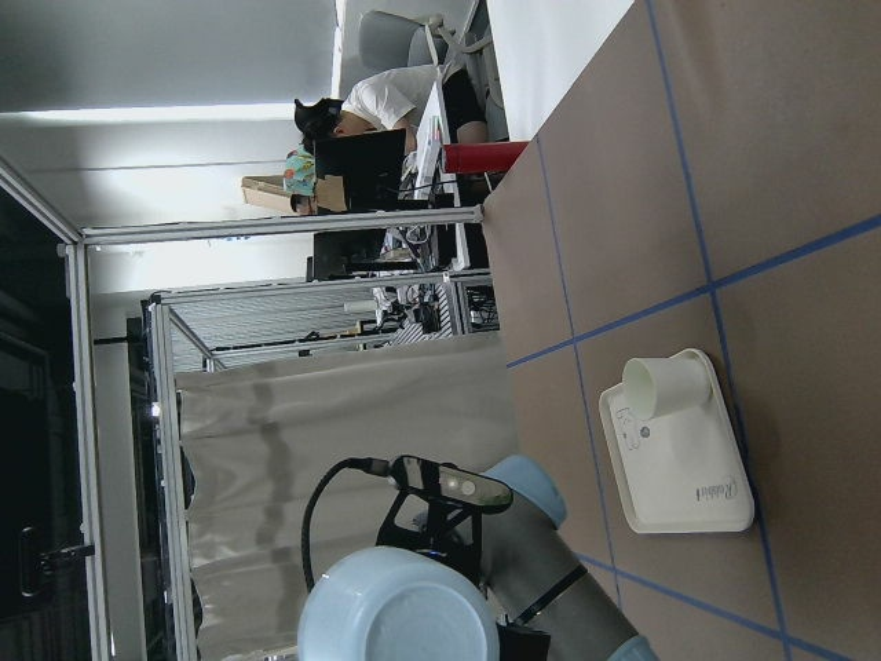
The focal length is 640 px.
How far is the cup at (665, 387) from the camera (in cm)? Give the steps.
True size ≈ 10.1 cm
Edge pixels: (624, 389), (711, 386)
Apparent size = √((711 - 624)² + (389 - 386)²) = 87 px
Depth = focal length · true size / apparent size = 640 · 10.1 / 87 = 74.3 cm
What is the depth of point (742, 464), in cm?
72.9
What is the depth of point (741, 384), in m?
0.720
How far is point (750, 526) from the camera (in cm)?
73.0
